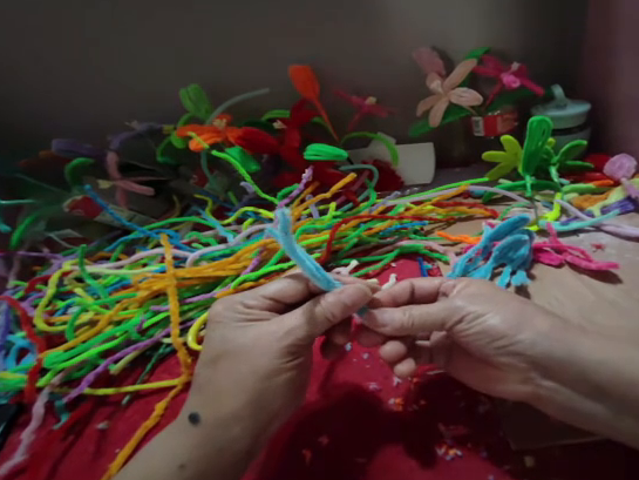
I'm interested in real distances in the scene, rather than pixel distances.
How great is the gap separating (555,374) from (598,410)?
0.028m

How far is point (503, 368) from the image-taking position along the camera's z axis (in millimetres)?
167

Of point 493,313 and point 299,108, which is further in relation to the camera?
point 299,108

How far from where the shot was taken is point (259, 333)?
0.598 feet

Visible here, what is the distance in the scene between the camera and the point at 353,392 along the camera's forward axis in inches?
10.28

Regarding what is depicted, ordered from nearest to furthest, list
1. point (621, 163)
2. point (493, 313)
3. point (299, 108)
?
point (493, 313)
point (621, 163)
point (299, 108)

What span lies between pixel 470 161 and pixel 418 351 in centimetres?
42.6

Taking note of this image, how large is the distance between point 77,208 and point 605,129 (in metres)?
0.649

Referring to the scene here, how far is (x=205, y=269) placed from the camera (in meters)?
0.387

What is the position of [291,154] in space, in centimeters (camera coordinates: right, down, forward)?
(-2.8, -12.8, 43.3)

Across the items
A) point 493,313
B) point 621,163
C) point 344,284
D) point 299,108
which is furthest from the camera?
point 299,108

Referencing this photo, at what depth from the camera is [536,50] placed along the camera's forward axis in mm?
446

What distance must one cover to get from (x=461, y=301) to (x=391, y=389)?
119 mm

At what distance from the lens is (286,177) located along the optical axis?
0.459 meters

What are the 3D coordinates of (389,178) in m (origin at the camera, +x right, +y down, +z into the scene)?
(0.099, -0.111, 0.504)

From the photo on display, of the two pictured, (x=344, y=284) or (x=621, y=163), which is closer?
(x=344, y=284)

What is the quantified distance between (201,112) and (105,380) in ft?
1.239

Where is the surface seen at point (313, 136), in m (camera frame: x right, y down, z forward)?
(-0.004, -0.187, 0.516)

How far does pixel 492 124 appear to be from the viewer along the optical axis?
1.389 ft

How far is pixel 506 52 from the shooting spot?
45.3cm

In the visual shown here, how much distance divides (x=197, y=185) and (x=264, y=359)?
40.0 centimetres

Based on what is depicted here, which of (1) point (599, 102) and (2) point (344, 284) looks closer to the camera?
(2) point (344, 284)

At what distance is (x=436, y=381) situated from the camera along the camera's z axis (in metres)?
0.249
